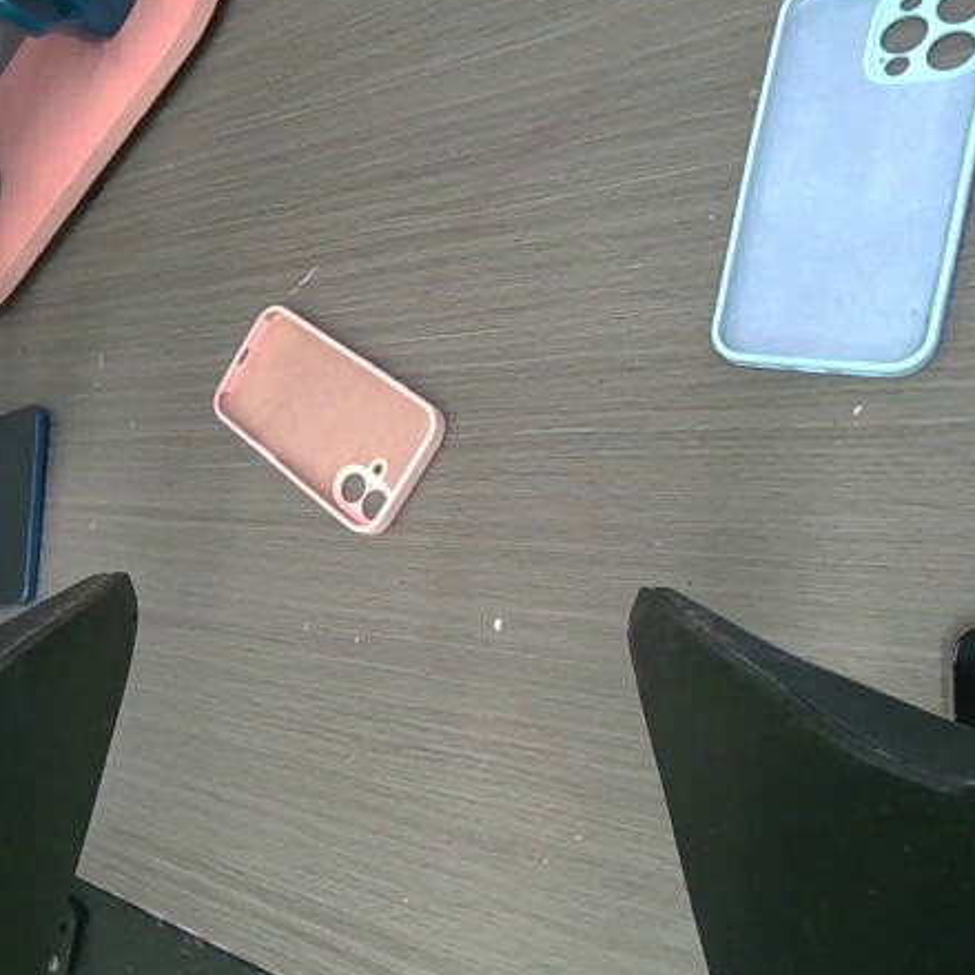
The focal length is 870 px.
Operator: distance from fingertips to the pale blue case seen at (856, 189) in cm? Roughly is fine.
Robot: roughly 30 cm
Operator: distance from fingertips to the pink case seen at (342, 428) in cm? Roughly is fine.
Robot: roughly 32 cm
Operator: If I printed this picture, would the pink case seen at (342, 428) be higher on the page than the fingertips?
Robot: yes
